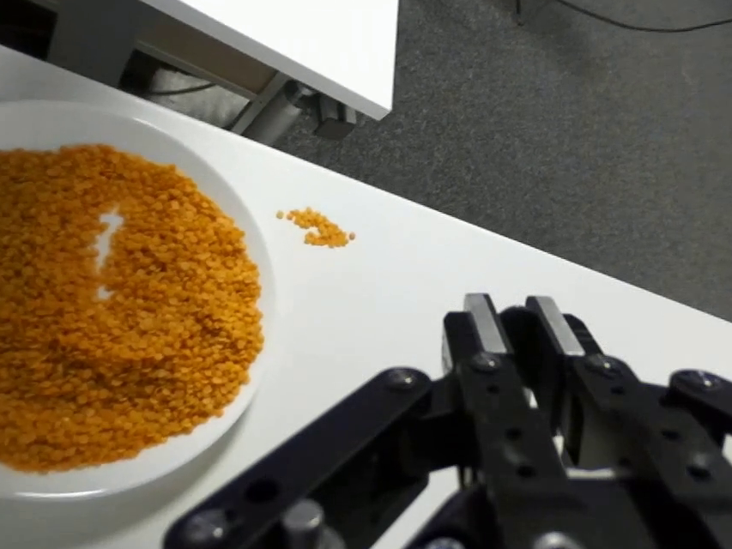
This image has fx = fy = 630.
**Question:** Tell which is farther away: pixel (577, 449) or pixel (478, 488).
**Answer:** Pixel (577, 449).

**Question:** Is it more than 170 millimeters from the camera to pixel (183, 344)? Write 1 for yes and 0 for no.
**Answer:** 1

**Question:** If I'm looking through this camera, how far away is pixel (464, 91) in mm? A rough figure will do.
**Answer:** 1708 millimeters.

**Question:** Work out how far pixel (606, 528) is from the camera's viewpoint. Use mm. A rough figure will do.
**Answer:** 77 millimeters.

